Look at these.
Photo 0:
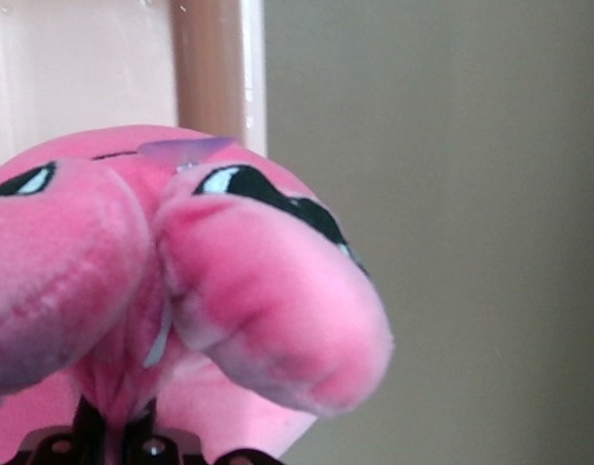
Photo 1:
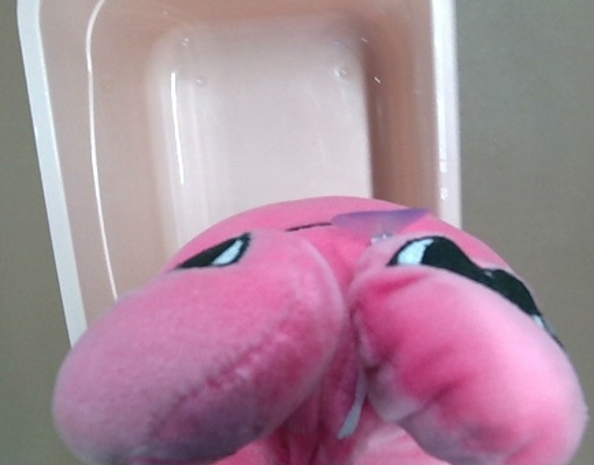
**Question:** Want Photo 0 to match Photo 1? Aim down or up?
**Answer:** Up.

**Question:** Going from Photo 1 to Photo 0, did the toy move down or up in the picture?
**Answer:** Up.

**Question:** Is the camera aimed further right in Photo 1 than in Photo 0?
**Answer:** No.

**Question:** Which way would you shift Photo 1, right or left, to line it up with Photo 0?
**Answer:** Left.

